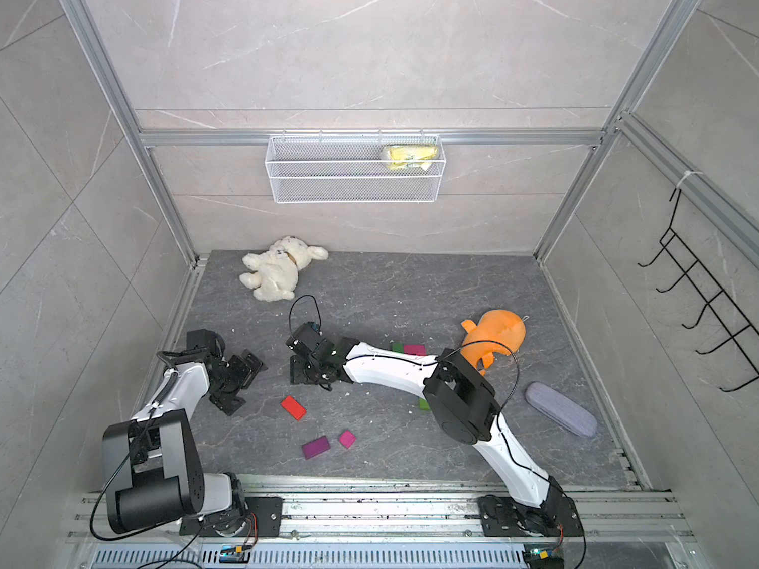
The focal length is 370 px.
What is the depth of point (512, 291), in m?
1.141
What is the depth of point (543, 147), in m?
0.982
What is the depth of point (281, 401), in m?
0.906
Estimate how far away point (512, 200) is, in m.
1.107
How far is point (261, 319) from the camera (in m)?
1.075
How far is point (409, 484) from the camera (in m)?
0.817
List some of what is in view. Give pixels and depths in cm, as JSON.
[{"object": "purple rectangular block", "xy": [315, 446], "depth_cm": 84.3}, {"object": "red rectangular block", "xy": [297, 411], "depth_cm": 89.6}, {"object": "white plush dog", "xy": [272, 275], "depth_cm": 104.6}, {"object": "purple glasses case", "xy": [550, 402], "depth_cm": 87.6}, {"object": "white wire mesh basket", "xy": [337, 162], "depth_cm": 87.7}, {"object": "pink cube block", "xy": [347, 438], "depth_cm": 85.1}]
